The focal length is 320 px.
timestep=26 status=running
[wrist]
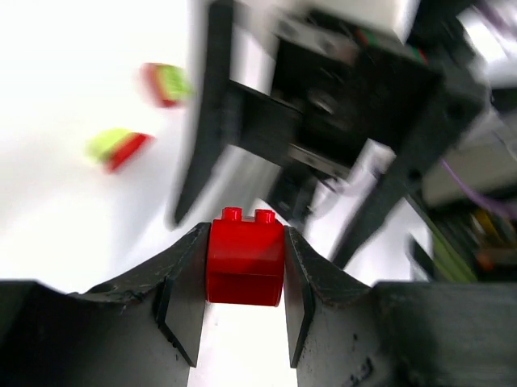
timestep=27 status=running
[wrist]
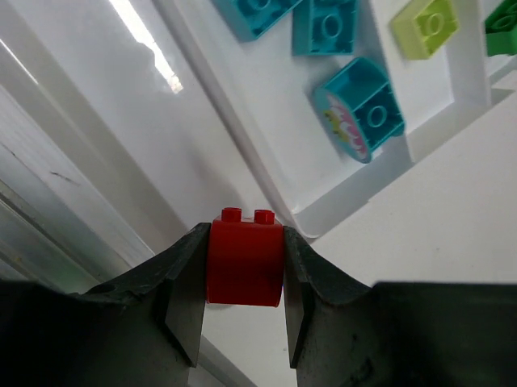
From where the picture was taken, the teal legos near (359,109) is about 19 cm away.
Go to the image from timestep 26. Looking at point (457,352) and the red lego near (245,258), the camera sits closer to point (457,352).
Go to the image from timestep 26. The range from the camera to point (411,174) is 16 cm.
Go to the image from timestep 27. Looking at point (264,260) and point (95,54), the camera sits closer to point (264,260).
